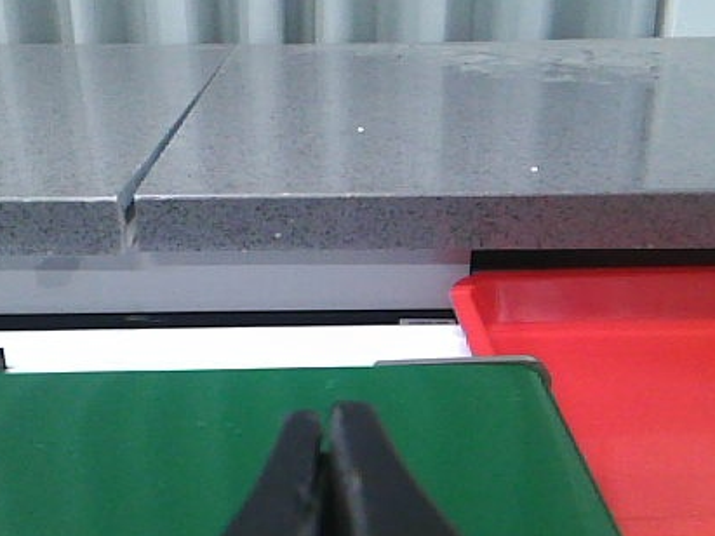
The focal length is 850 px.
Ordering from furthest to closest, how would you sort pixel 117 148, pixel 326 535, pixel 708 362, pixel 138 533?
pixel 117 148, pixel 708 362, pixel 138 533, pixel 326 535

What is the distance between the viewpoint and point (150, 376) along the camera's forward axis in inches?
14.67

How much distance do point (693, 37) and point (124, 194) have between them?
0.800 meters

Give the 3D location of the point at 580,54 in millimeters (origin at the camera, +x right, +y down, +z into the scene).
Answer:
(252, -242, 972)

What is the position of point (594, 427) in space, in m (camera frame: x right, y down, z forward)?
(0.124, 0.083, 0.455)

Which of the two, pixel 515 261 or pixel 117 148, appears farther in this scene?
pixel 117 148

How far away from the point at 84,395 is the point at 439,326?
0.267m

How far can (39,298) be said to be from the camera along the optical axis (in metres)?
0.560

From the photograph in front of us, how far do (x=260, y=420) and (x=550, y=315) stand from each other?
0.872 feet

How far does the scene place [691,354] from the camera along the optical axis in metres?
0.524

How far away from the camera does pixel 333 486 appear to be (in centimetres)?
9.2

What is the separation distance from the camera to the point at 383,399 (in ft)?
1.170

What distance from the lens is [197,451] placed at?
325 millimetres

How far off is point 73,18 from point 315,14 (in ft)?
0.979

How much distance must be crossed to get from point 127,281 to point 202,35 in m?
0.603

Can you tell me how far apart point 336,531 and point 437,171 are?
19.05 inches

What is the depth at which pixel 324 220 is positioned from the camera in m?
0.525

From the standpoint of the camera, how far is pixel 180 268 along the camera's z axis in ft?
1.805

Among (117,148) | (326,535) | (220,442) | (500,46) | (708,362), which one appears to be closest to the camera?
(326,535)

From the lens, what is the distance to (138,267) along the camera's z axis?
54.9 centimetres

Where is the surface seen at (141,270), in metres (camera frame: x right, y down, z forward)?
(-0.140, 0.002, 0.550)

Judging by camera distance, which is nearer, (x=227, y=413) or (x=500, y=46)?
(x=227, y=413)

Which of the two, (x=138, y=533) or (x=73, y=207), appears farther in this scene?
(x=73, y=207)
